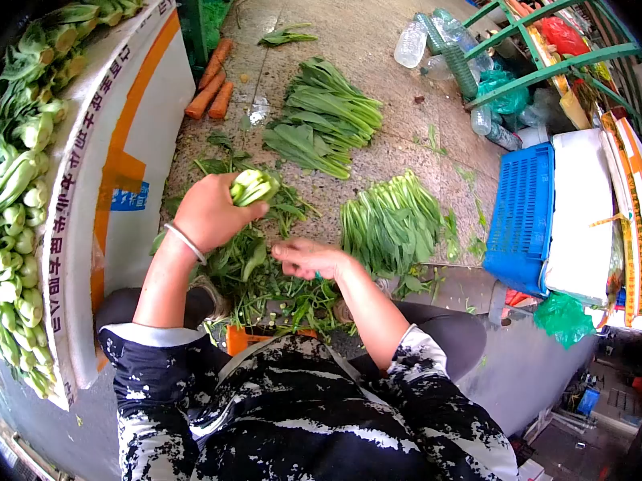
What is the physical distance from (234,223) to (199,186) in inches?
2.13

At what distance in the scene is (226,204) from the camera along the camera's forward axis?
241mm

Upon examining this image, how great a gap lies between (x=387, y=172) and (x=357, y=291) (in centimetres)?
41.4

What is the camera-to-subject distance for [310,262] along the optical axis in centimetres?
39.7

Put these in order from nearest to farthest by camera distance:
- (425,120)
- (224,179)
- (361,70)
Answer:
(224,179), (361,70), (425,120)

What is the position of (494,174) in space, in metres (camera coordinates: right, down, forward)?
(0.730, -0.287, 0.826)

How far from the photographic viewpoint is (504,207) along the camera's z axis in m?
0.757

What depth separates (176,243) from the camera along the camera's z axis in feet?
0.663

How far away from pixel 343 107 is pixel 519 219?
0.710m

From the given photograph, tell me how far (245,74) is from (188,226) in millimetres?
553

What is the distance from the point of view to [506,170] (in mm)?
779

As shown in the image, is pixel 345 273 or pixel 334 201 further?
pixel 334 201

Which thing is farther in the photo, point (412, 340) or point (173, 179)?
point (173, 179)

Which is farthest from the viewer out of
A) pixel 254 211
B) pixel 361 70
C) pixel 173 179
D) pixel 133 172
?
pixel 361 70

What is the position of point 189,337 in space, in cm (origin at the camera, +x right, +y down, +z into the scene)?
(-14.2, 10.2, 22.3)

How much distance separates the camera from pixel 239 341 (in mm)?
655

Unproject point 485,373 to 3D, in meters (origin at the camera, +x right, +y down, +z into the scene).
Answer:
(1.080, 0.856, 1.174)

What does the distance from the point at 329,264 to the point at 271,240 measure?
22.9 cm

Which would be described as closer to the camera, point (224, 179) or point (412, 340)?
point (224, 179)

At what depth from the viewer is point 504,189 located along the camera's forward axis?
77.1cm

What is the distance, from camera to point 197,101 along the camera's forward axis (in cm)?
46.8

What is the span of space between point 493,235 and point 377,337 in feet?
2.428

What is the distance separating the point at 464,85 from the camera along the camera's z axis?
670 mm
